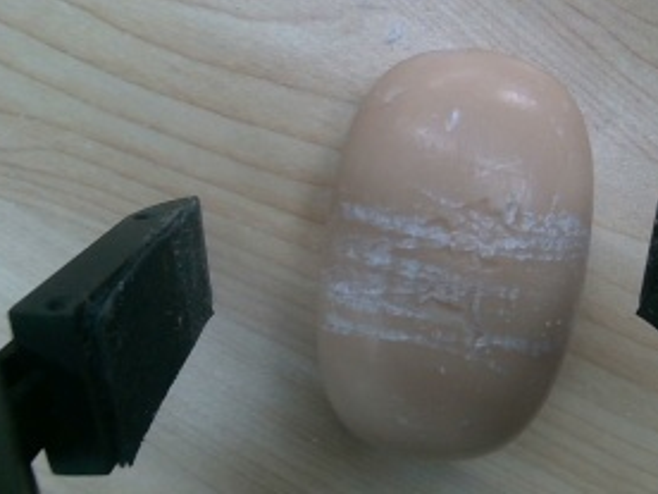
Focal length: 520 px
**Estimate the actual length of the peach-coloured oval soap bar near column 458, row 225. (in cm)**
8.8 centimeters

